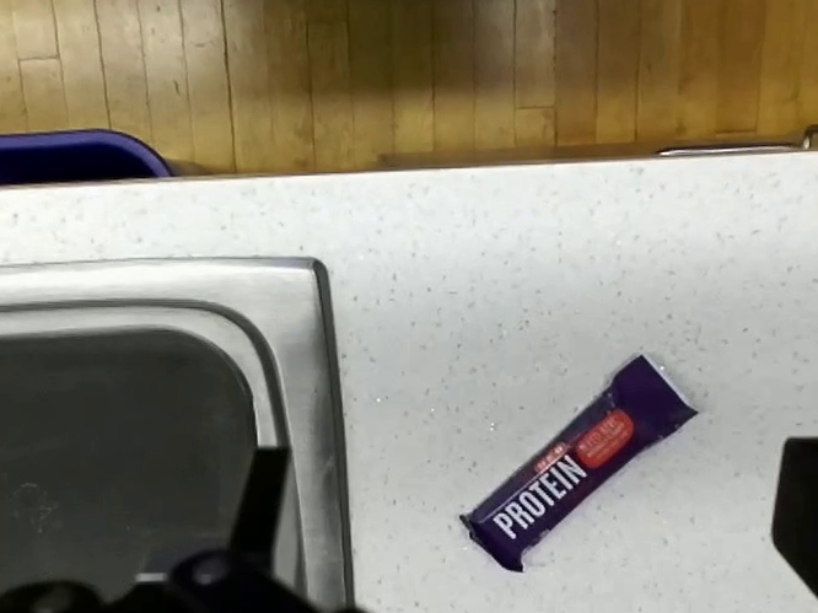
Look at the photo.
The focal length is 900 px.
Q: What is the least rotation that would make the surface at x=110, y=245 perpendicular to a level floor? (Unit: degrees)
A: 90
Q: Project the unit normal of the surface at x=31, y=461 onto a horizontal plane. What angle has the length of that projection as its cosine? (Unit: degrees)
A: 88
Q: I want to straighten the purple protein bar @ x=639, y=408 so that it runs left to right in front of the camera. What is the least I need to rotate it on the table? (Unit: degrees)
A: 45
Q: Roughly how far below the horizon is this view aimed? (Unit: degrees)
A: 78
